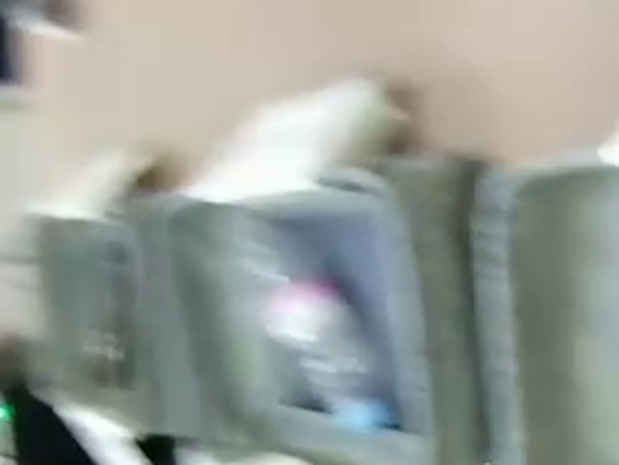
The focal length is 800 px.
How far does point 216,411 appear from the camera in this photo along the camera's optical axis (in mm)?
626

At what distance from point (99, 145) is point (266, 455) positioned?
1.527ft

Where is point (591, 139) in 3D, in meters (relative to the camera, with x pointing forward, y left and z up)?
(0.415, -0.153, 0.053)

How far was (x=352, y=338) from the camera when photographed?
57.9 centimetres

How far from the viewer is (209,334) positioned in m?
0.633

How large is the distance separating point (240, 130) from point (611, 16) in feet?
1.185

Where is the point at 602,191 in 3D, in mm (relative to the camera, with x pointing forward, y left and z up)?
(381, -146, 23)

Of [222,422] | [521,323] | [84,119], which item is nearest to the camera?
[521,323]

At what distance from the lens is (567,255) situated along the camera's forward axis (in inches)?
15.12

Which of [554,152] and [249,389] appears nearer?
[554,152]

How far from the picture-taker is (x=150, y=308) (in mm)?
638

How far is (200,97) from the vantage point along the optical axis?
725mm

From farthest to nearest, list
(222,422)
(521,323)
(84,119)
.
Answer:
(84,119) > (222,422) > (521,323)

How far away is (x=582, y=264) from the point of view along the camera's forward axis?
0.388 meters

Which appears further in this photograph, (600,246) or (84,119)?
(84,119)

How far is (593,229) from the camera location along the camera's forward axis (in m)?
0.387

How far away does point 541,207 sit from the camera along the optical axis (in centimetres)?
36.9

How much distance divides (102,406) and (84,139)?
361mm

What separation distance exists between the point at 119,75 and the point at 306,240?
14.80 inches

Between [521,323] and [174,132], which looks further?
[174,132]

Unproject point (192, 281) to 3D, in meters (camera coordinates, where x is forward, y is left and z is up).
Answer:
(0.626, 0.092, -0.038)

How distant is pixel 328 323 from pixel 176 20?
1.124 feet

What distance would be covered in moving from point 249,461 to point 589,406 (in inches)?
11.51
